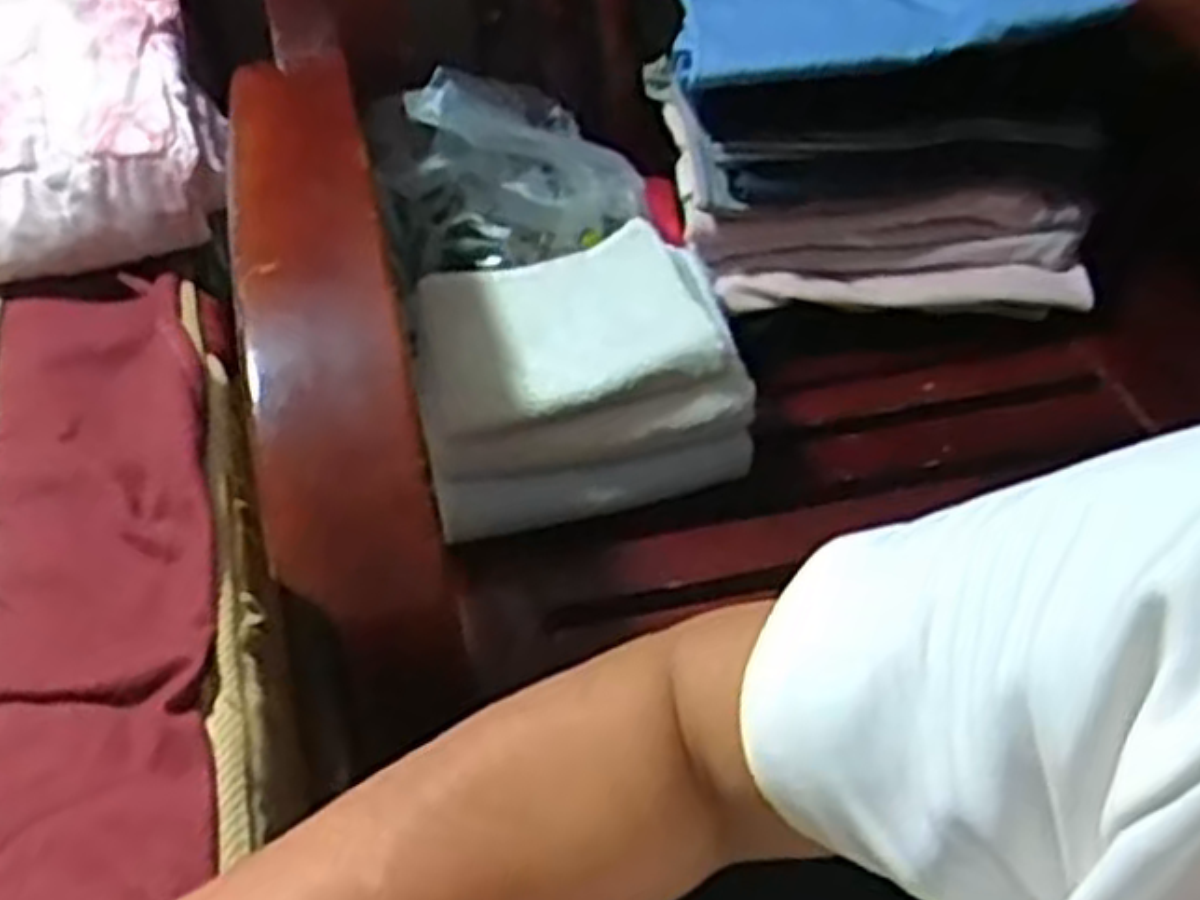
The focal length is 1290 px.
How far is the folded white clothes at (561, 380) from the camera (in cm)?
78.9
